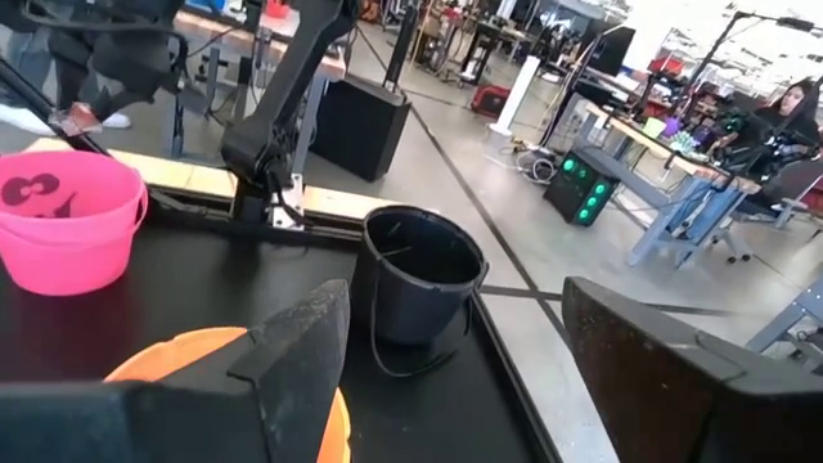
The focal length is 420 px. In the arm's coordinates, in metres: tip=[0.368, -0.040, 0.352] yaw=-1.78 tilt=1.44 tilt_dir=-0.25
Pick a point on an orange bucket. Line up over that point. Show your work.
Orange bucket: pixel (163, 358)
Spot straight below the gripper: below the image
Offset right in the image ~ -0.130 m
Offset up in the image ~ 0.140 m
Image right, in the arm's axes = (cos(yaw), sin(yaw)) = (cos(-1.78), sin(-1.78)) = (-0.208, -0.978)
Image up, in the arm's axes = (-sin(yaw), cos(yaw)) = (0.978, -0.208)
Move = offset right * image right + offset up * image up = -0.130 * (-0.208, -0.978) + 0.140 * (0.978, -0.208) = (0.164, 0.098) m
Target = tip + move = (0.368, -0.040) + (0.164, 0.098) = (0.532, 0.058) m
Distance to move = sqrt(0.164**2 + 0.098**2) = 0.191 m
Lined up to begin with (within 0.02 m)? 0.191 >= 0.02, so no
